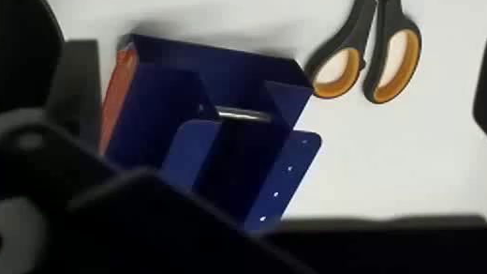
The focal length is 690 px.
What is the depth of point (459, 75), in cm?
52.7
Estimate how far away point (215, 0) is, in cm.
44.1
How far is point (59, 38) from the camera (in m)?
0.349
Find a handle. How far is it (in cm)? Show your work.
Pixel: (340, 50)
Opposite edges: (315, 95), (375, 5)
Size in the image = sqrt((375 - 315)^2 + (95 - 5)^2) = 108 px
Real size ≈ 7.8 cm
Depth = focal length * real size / size in the image = 690 * 7.8 / 108 = 49.8 cm
